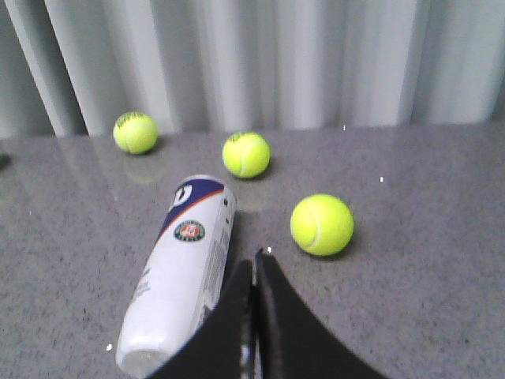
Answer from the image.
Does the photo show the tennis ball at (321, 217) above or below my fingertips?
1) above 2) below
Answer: 1
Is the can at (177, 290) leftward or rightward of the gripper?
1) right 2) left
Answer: 2
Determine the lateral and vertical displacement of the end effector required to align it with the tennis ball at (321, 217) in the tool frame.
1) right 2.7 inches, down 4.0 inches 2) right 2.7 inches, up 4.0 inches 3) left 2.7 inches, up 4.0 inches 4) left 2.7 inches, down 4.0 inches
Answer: 1
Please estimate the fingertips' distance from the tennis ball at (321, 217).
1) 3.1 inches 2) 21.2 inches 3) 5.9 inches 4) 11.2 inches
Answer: 4
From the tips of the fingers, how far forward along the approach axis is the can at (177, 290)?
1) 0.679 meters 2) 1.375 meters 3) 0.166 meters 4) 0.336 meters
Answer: 3
